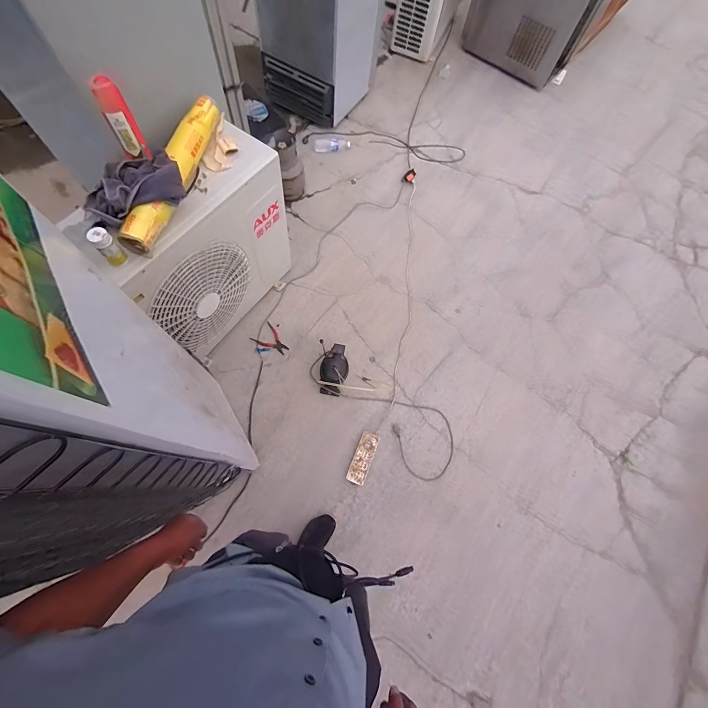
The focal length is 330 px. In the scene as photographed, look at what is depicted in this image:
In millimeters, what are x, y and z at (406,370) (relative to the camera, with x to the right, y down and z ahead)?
(264, 82, 1681)

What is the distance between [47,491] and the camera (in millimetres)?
415

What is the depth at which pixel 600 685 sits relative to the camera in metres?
1.257

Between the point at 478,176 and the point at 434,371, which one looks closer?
the point at 434,371

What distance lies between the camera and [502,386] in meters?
1.699

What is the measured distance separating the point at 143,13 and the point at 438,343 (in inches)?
67.27

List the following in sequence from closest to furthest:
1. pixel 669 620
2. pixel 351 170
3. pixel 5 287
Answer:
pixel 5 287 → pixel 669 620 → pixel 351 170

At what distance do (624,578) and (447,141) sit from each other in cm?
271.9

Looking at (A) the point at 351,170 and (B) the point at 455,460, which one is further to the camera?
(A) the point at 351,170

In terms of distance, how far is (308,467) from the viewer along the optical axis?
146.8 cm

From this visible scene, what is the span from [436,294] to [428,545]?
1.239 m

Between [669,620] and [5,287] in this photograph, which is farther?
[669,620]

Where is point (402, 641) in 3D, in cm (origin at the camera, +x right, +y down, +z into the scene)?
(18.7, 111.3, 128.3)

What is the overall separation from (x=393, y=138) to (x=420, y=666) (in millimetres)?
2878

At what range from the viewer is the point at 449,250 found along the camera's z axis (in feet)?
6.450

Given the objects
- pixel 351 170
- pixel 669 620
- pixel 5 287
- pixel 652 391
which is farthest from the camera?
pixel 351 170

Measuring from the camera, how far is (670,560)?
1.427 m

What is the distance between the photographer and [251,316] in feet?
5.456

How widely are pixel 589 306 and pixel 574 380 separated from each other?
0.604 m

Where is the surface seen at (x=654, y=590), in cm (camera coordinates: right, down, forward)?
(126.3, 99.4, 139.2)

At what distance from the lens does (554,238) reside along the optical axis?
6.852 ft

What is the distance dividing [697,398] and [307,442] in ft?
6.721

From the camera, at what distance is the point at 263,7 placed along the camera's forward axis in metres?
1.877
